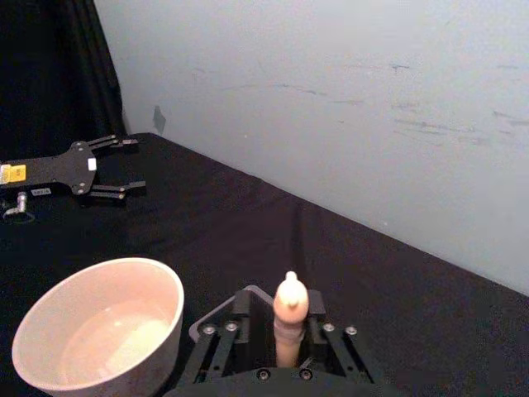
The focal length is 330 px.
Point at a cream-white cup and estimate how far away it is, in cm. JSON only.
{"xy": [100, 335], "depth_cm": 31.2}
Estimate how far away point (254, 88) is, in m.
0.54
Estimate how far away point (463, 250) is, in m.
0.39
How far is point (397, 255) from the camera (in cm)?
41.0
